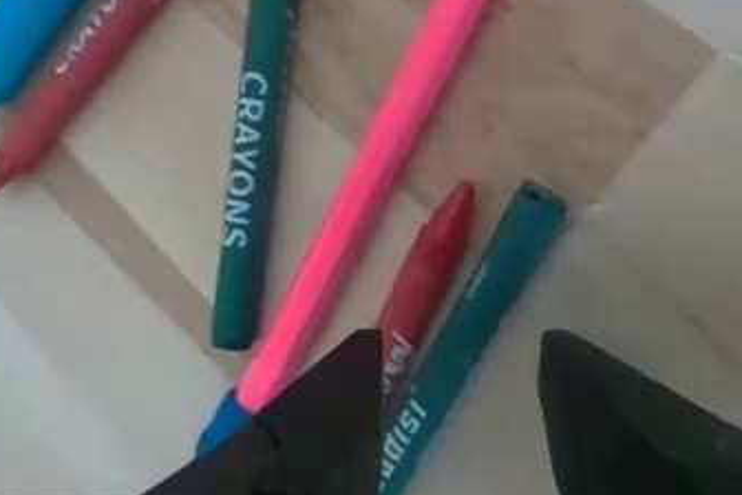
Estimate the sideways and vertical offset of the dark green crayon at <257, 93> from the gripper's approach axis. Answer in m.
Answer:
Move the gripper 0.035m left and 0.034m up.
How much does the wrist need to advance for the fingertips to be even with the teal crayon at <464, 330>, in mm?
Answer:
About 6mm, forward only.
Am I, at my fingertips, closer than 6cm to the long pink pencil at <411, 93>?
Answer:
yes
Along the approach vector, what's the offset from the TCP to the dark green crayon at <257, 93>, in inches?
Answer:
Around 1.2in forward.
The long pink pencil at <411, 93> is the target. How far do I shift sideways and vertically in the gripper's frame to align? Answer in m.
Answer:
The gripper should go 0.008m left and 0.036m up.
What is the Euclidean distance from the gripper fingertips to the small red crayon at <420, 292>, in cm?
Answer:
Looks like 1.4cm.
